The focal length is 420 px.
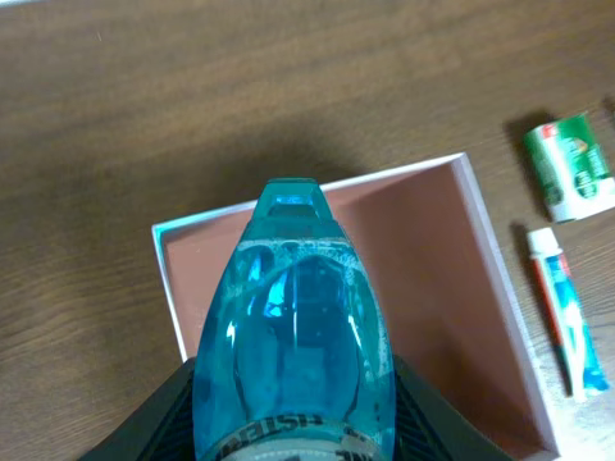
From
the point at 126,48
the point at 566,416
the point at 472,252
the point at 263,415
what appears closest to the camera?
the point at 263,415

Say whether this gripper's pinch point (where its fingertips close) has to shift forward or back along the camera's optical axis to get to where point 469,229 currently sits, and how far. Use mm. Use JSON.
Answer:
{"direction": "forward", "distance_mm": 174}

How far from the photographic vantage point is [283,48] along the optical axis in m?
0.35

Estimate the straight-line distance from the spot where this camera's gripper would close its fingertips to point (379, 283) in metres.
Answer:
0.24

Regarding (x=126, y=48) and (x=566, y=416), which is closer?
(x=126, y=48)

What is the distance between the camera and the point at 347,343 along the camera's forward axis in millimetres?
73

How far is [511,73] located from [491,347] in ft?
0.89

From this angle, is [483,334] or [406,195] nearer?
[483,334]

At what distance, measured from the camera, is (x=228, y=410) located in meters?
0.07

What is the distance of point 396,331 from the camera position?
32.8 centimetres

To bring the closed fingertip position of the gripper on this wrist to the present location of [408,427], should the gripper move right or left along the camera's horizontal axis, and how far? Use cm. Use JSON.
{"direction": "right", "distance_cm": 2.0}

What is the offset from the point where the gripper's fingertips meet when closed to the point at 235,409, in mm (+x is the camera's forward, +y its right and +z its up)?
(-27, -9, 4)

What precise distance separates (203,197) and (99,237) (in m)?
0.08

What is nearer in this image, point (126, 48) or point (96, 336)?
point (96, 336)

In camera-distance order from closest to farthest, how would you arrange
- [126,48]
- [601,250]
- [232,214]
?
[232,214], [126,48], [601,250]

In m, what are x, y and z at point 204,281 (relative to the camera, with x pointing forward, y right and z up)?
(0.305, -0.076, -0.037)

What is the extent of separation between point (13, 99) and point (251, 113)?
0.572 feet

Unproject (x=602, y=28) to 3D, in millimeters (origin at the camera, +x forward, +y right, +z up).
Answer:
(439, 310, 212)

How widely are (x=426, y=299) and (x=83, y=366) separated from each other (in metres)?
0.26

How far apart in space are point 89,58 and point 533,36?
0.41 meters

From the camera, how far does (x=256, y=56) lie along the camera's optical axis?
13.59 inches

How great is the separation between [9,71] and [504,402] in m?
0.42

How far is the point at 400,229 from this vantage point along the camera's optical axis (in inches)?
13.56

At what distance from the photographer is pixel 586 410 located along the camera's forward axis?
35.5 cm

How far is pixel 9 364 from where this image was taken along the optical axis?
0.877ft

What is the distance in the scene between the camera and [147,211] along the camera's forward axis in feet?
0.99

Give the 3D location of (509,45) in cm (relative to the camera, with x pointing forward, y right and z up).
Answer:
(40.8, 19.7, 18.1)
